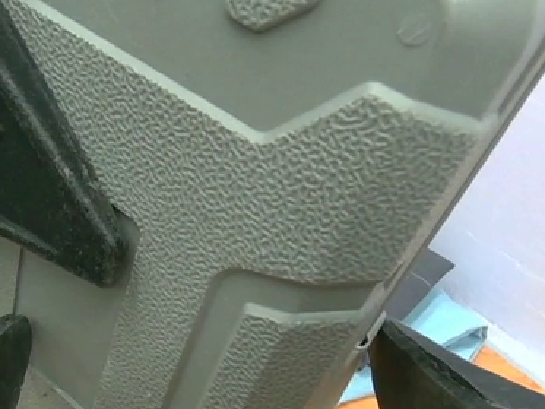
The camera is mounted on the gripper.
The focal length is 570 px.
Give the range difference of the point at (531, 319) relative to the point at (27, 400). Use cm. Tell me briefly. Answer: Around 46.3 cm deeper.
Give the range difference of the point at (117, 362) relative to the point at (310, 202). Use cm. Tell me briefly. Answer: Around 3.7 cm deeper.
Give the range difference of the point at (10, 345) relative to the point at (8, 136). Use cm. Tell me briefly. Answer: Around 2.3 cm deeper.
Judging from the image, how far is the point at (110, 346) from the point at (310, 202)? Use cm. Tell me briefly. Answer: 6.6 cm
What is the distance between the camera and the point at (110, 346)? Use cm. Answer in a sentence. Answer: The point at (110, 346) sits about 12.7 cm away.
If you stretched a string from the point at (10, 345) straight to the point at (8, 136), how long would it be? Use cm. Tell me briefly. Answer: 5.5 cm or so.
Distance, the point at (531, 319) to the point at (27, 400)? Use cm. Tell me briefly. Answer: Roughly 58.1 cm.
